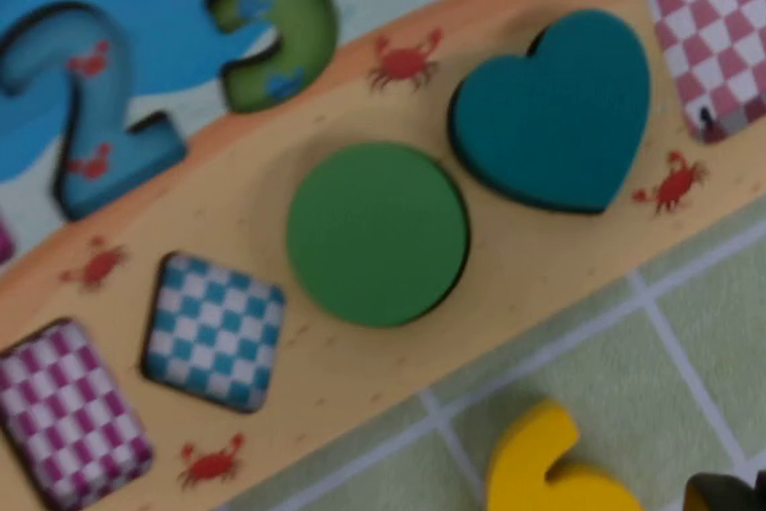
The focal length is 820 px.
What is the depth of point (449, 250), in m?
0.149
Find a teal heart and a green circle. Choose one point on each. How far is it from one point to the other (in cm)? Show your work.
Teal heart: pixel (547, 123), depth ≈ 14.9 cm
Green circle: pixel (378, 223), depth ≈ 14.9 cm
Difference across the image ≈ 3.6 cm
Depth difference = 14.9 - 14.9 = 0.0 cm
Distance = √(difference across the image² + depth difference²) = √(3.6² + 0.0²) = 3.6 cm
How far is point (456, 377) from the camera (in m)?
0.162
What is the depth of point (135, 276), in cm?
15.6
